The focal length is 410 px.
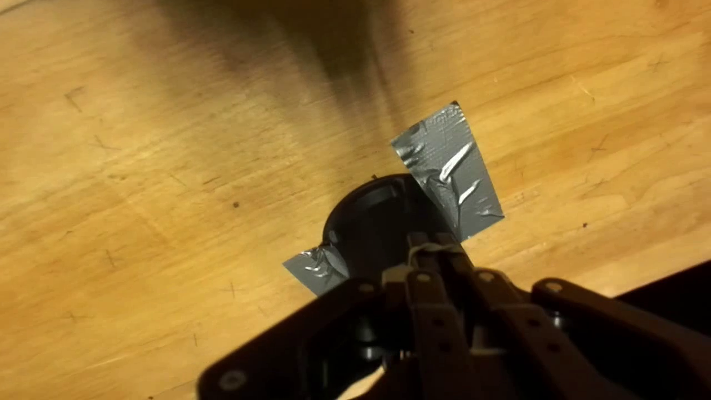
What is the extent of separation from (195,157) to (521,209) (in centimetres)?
24.6

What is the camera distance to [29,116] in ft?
0.685

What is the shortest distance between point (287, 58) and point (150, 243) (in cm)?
15.7

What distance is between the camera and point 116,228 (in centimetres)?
26.2

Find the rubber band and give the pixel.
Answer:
(430, 248)

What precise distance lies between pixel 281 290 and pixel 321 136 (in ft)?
0.466

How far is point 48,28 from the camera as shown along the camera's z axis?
18.5 cm

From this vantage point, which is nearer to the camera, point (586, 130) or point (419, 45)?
point (419, 45)

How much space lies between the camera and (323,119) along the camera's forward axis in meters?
0.245

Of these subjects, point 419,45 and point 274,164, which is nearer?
point 419,45

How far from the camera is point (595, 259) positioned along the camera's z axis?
388 millimetres

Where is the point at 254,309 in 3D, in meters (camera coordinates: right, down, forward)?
(-0.085, 0.089, 0.337)

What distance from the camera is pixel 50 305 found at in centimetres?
28.9

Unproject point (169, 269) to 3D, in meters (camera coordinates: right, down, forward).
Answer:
(-0.135, 0.048, 0.292)

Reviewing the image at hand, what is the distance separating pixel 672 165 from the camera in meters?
0.333

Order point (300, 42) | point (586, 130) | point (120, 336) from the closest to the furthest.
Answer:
point (300, 42), point (586, 130), point (120, 336)

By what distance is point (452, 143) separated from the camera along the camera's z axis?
27.3 centimetres

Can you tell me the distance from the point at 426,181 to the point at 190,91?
160mm

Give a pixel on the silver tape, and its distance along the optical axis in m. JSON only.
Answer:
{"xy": [452, 172], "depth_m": 0.288}
